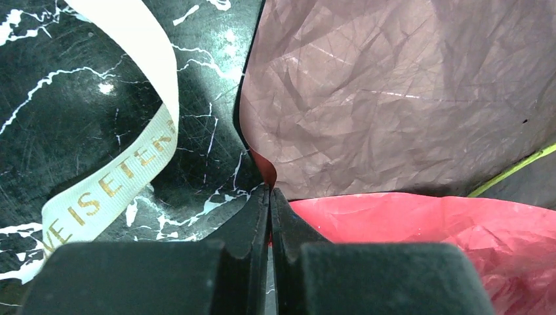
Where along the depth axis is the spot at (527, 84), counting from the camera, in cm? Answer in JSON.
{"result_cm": 17.7}
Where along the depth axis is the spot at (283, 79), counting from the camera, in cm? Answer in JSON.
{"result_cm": 12.8}
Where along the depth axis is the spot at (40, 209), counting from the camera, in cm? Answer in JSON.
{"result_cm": 11.7}
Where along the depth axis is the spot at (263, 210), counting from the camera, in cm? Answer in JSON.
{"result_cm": 11.0}
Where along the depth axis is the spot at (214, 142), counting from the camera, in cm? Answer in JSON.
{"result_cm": 13.0}
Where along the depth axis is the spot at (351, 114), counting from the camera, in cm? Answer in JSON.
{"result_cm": 14.6}
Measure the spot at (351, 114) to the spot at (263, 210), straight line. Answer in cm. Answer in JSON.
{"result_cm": 7.2}
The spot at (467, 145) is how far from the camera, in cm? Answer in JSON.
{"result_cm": 18.2}
